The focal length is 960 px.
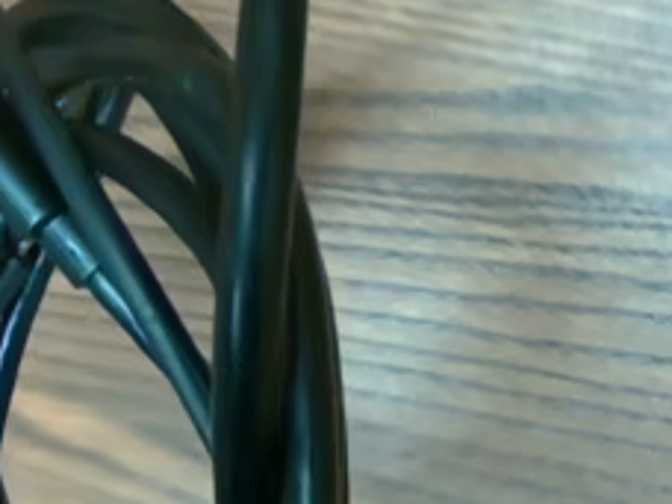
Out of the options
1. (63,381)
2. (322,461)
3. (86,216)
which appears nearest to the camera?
(322,461)

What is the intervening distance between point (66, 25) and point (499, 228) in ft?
0.492

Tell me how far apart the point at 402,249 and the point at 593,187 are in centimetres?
5.3

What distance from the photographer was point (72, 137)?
0.416ft

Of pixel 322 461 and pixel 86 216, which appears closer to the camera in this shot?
pixel 322 461

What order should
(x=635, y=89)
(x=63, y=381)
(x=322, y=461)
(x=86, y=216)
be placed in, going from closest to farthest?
1. (x=322, y=461)
2. (x=86, y=216)
3. (x=635, y=89)
4. (x=63, y=381)

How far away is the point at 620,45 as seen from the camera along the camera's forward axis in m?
0.250

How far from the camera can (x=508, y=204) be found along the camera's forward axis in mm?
257

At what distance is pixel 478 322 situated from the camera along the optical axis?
0.259 metres

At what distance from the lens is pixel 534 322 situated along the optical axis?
0.839 ft

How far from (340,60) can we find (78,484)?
0.147 metres

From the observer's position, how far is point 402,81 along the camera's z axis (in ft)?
0.862

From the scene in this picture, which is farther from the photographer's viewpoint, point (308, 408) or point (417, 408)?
point (417, 408)

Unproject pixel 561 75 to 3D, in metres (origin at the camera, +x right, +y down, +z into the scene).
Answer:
(0.060, -0.047, 0.254)

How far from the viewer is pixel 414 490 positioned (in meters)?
0.263

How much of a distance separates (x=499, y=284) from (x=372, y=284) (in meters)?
0.034

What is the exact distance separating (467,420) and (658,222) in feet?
0.237

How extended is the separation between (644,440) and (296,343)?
18.5cm

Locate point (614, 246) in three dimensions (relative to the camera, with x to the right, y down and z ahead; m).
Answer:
(0.073, -0.002, 0.251)

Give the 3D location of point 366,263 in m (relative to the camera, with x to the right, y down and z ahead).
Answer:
(0.008, 0.003, 0.265)

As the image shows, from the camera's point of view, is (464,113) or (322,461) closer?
(322,461)

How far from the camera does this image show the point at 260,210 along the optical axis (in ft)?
0.283

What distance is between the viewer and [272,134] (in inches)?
3.45
